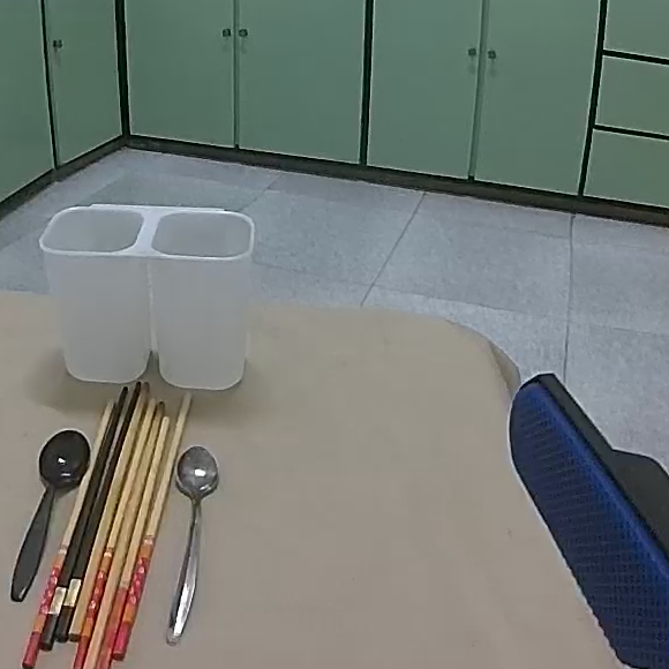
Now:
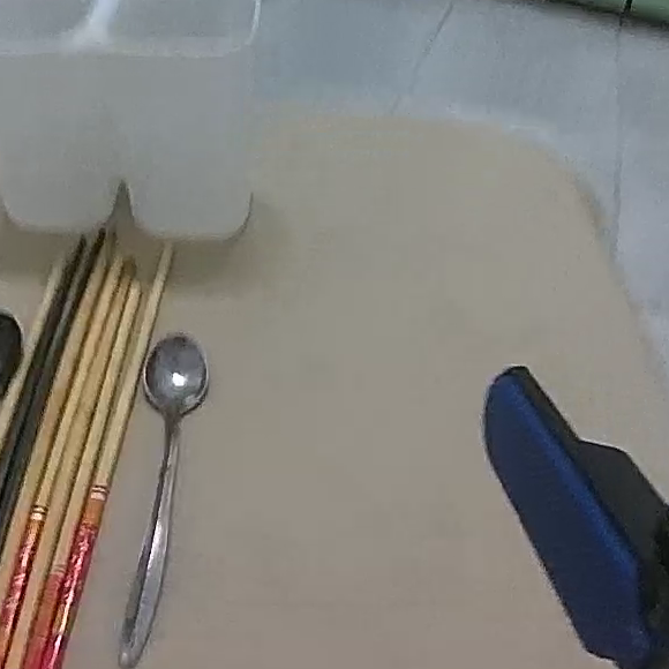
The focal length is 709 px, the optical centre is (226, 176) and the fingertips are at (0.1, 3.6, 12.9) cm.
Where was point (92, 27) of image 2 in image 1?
[141, 240]
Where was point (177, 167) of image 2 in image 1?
[196, 341]
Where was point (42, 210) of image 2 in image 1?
[94, 368]
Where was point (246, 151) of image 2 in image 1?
[242, 331]
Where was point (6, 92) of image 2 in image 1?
[75, 285]
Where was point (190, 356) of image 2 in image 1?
[206, 459]
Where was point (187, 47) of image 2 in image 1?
[206, 255]
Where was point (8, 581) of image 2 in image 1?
[90, 592]
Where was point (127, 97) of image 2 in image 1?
[162, 290]
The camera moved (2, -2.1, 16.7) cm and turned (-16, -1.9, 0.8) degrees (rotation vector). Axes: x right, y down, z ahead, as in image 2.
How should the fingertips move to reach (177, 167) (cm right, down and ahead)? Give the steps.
In image 1: (196, 341)
Lens distortion: small
Without the rotation = (196, 341) rotated by (16, 1.9, -0.8) degrees = (221, 140)
Shift in x = 221 − 177 = 44 px
Pixels from centre = 221 − 226 = -5 px
Depth = (focal length × move right − pixels from centre × move ahead) / shift = (709 × 2 − (-5) × 16.7) / 44 = (1418 − (-83.5)) / 44 = 1501.5 / 44 = 34.1 cm
Right of the camera = (x − centre x) × depth / focal length = (177 − 226) × 34.1 / 709 = -2.4 cm
Down from the camera = (y − centre y) × depth / focal length = (167 − 176) × 34.1 / 709 = -0.4 cm
Offset = (right, down, depth) − fingertips = (-2.4, -0.4, 34.1) − (0.1, 3.6, 12.9) = (-2.5, -4.0, 21.2) cm
Would closing now pinch that exact spot? no
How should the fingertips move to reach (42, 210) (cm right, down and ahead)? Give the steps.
In image 1: (94, 368)
Lens distortion: small
Without the rotation = (94, 368) rotated by (16, 1.9, -0.8) degrees = (124, 167)
Shift in x = 124 − 42 = 82 px
Pixels from centre = 124 − 226 = -102 px
Depth = (focal length × move right − pixels from centre × move ahead) / shift = (709 × 2 − (-102) × 16.7) / 82 = (1418 − (-1703.4)) / 82 = 3121.4 / 82 = 38.1 cm
Right of the camera ≈ -10.1 cm
Down from the camera ≈ 1.9 cm
Offset = (right, down, depth) − fingertips = (-10.1, 1.9, 38.1) − (0.1, 3.6, 12.9) = (-10.2, -1.7, 25.2) cm
Would closing now pinch that exact spot? no
